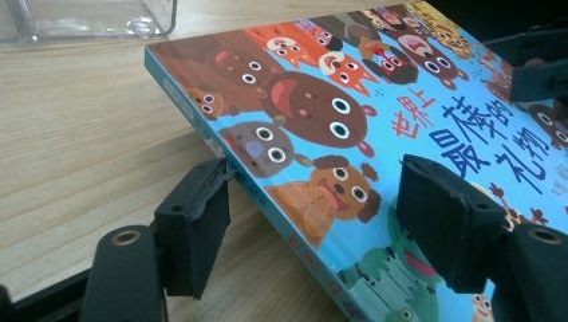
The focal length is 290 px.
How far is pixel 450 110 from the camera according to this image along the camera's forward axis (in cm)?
16.3

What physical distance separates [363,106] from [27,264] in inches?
5.85

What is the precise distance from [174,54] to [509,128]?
0.630ft

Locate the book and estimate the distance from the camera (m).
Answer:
(374,128), 0.130 m

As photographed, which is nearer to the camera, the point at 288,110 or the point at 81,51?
the point at 288,110

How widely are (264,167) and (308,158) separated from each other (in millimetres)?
18

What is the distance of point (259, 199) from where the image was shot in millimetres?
91

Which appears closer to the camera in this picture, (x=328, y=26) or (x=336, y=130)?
(x=336, y=130)

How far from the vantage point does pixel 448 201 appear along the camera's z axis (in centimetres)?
7.0

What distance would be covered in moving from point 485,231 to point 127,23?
0.737ft

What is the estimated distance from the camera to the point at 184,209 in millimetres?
65

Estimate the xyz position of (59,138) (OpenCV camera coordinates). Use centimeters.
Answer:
(-10.5, -1.0, 13.4)

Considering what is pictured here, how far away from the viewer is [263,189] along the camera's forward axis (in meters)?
0.09

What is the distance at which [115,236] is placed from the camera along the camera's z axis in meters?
0.06

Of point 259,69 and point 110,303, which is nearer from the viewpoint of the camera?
point 110,303

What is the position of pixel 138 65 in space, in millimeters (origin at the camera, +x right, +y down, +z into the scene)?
(-89, -58, 176)

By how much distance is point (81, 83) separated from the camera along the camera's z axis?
155 mm

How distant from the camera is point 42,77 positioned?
149 mm
